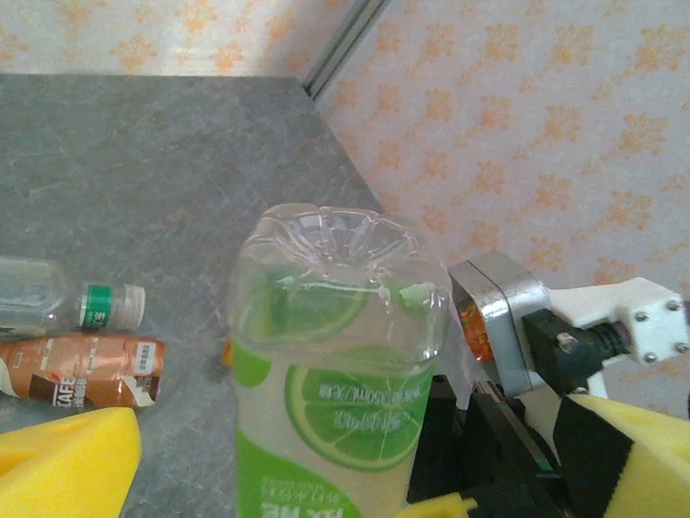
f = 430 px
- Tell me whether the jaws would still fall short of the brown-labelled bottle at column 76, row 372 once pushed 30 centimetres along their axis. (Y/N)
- N
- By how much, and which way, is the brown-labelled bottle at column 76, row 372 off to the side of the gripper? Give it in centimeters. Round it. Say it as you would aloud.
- left by twenty-one centimetres
